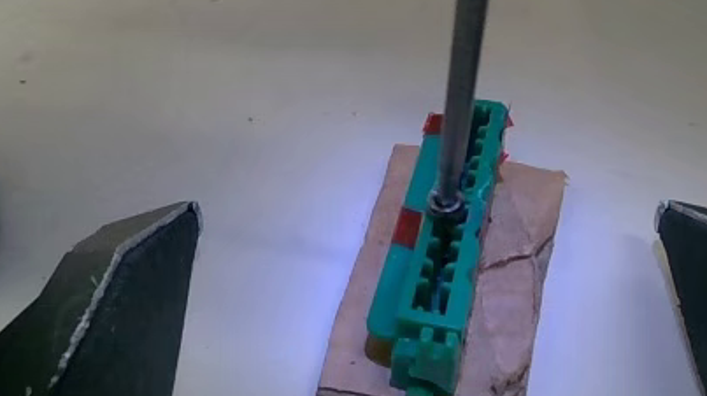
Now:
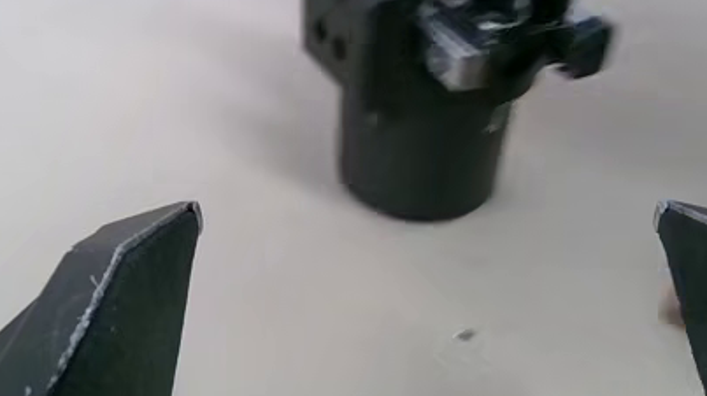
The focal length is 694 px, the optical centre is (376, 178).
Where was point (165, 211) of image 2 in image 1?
on the gripper
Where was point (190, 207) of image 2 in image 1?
on the gripper
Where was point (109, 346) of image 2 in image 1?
on the gripper
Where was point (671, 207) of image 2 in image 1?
on the gripper
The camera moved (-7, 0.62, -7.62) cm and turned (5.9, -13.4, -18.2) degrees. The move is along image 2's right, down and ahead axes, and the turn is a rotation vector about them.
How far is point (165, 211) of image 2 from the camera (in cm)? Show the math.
In image 1: it moves with the camera, so can't triangulate
Depth ≈ 9.3 cm
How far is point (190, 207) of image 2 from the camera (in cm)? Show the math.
In image 1: it moves with the camera, so can't triangulate
Depth ≈ 9.9 cm
